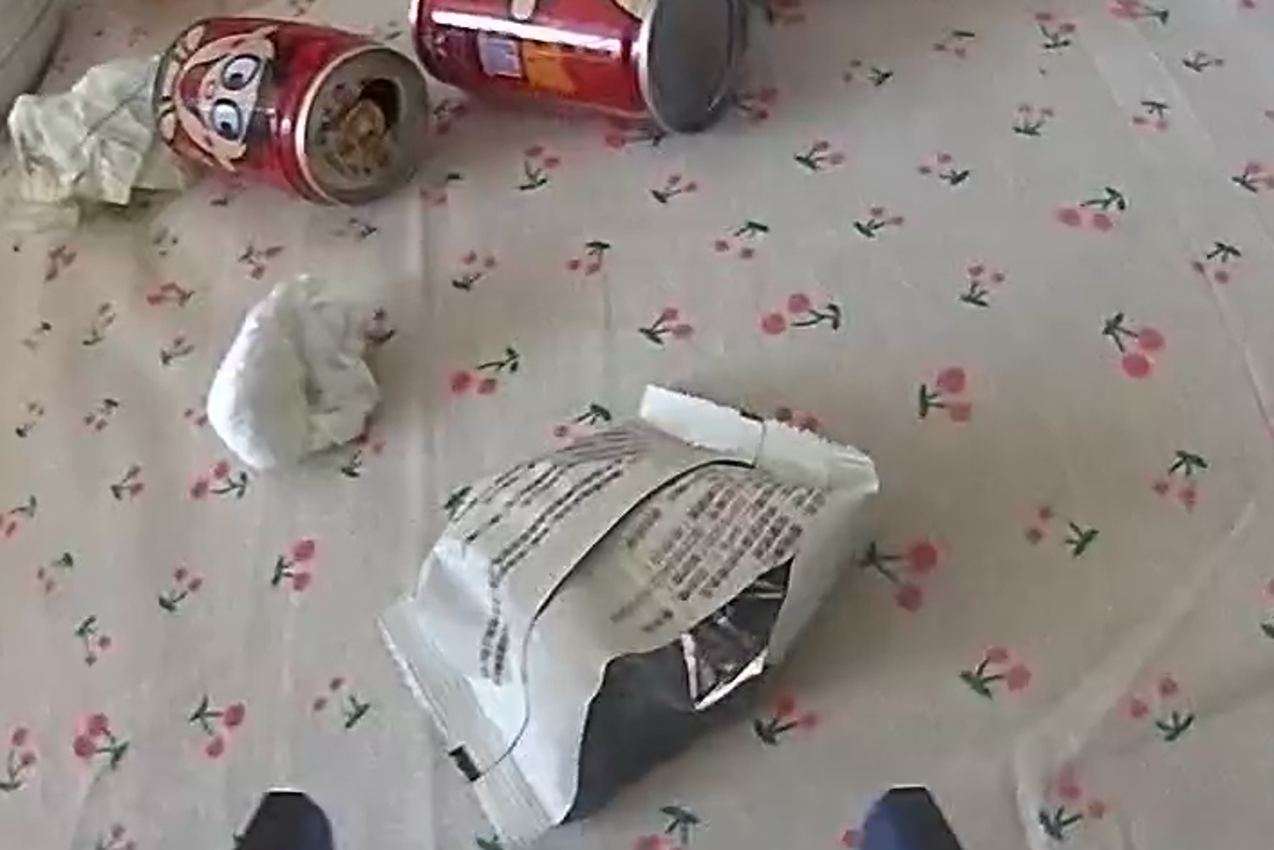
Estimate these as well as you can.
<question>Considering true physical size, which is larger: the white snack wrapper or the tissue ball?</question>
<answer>the white snack wrapper</answer>
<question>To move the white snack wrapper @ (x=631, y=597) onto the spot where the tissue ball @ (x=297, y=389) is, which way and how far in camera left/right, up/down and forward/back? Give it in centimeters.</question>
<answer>7.9 centimetres left, then 4.6 centimetres up, then 6.6 centimetres forward</answer>
